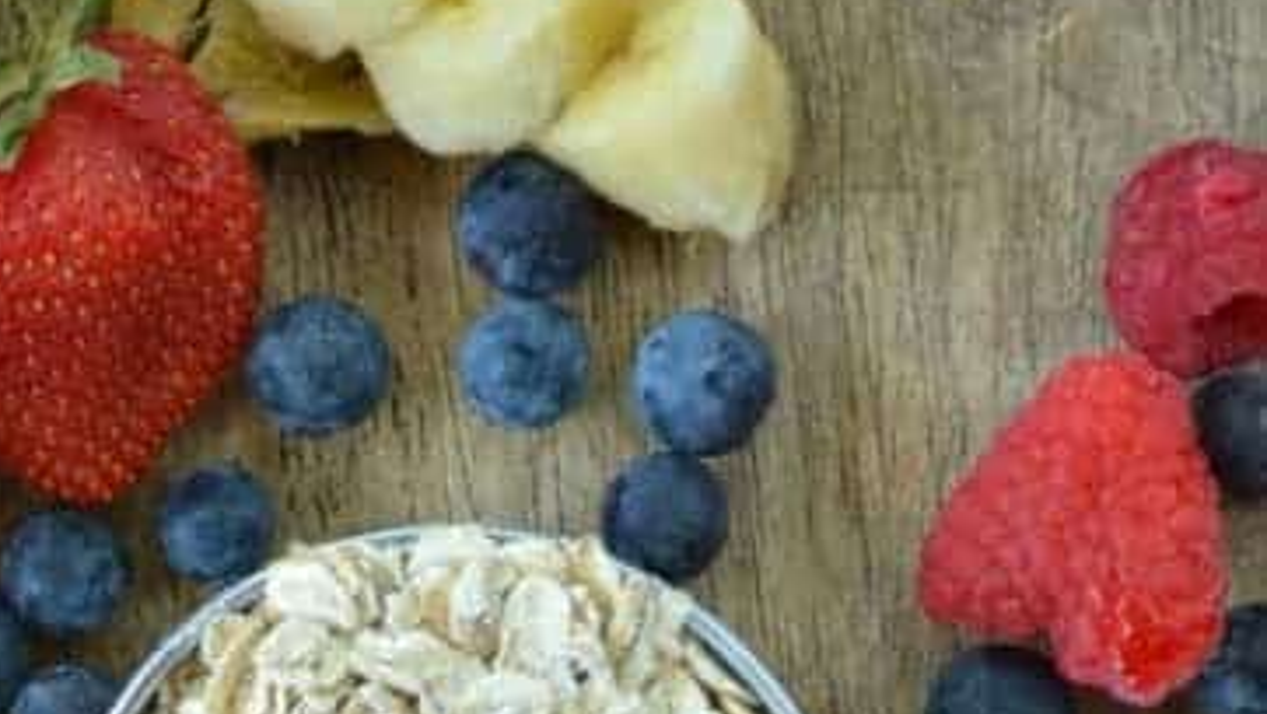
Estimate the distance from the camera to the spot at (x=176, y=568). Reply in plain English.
Around 0.546 m.

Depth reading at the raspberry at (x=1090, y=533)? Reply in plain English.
Maybe 0.516 m.

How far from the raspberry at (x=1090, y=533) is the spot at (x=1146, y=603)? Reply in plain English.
Estimated: 0.009 m.

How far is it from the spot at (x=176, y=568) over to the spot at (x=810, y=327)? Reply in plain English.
0.071 m or so.

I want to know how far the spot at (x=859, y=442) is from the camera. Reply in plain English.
Around 0.548 m.

